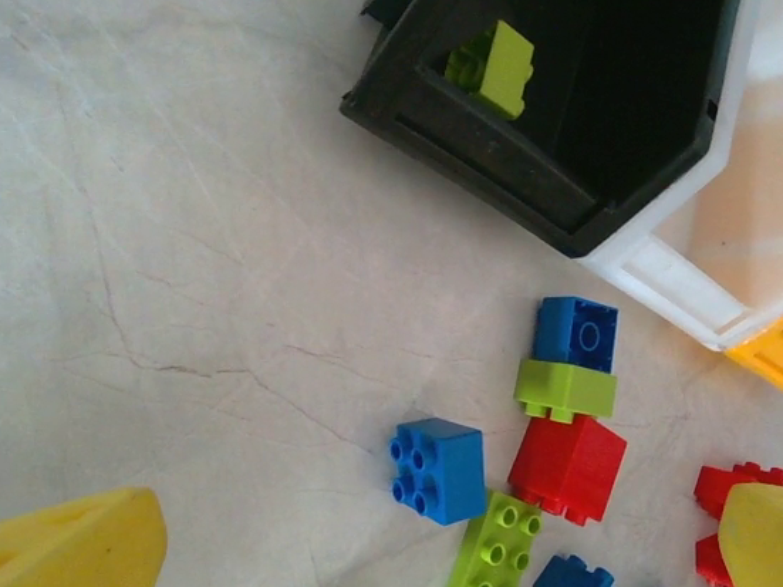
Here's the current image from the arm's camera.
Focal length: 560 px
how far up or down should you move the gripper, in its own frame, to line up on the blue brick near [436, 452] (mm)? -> 62 millimetres down
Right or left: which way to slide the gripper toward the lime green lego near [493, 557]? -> Right
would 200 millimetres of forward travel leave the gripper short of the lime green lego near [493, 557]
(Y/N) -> N
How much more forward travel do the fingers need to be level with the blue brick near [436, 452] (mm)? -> 88 millimetres
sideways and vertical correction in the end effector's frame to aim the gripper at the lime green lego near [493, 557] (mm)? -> 24 millimetres to the right and 128 millimetres down
